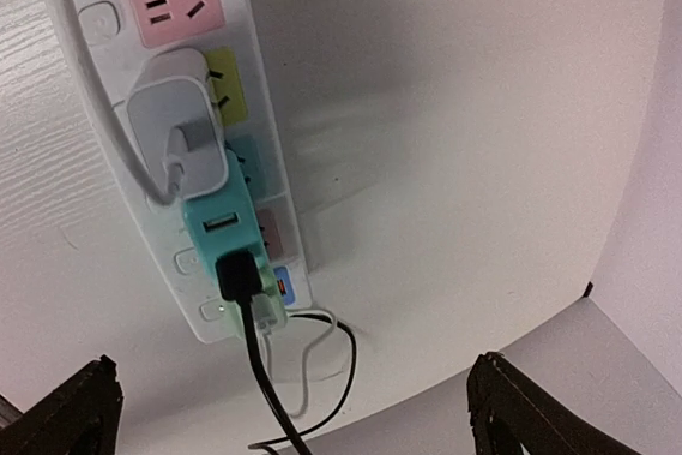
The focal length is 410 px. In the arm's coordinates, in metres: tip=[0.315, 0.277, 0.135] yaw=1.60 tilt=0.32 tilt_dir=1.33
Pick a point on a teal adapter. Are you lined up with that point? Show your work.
Teal adapter: at (229, 243)
Spot straight below the gripper: (233, 230)
Gap right in the picture ≈ -0.002 m
Gap up in the picture ≈ -0.005 m
Picture right, in the arm's axes = (cos(yaw), sin(yaw)) = (cos(1.60), sin(1.60)) = (-0.029, 1.000)
Picture up, in the arm's axes = (-sin(yaw), cos(yaw)) = (-1.000, -0.029)
Move = gap right · picture right + gap up · picture up = -0.002 · (-0.029, 1.000) + (-0.005) · (-1.000, -0.029) = (0.005, -0.002) m
New position = tip + move = (0.315, 0.277) + (0.005, -0.002) = (0.320, 0.275) m
Distance to move = √(0.005² + (-0.002)²) = 0.005 m
Lined up (within 0.02 m)? 0.005 < 0.02, so yes
